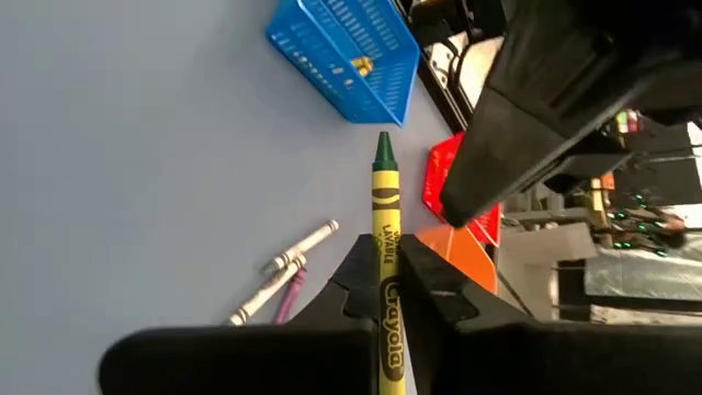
**What's the depth of the surface at (x=155, y=29) in this frame? Report lengths in inches.**
8.9

**The surface at (x=100, y=311) and the surface at (x=473, y=41): which one is nearer to the camera?**
surface at (x=100, y=311)

**Camera distance of the surface at (x=634, y=279)? Report lengths in inches.**
100.8

**Are the camera and the surface at (x=23, y=184) separated by more than 4 inches? Write 1 for yes and 0 for no.**
1

**What's the camera depth reading for the surface at (x=113, y=243)? Report lengths in inches.**
7.7

**Distance of the surface at (x=79, y=210) from the lens? Report lengths in inches.**
7.2

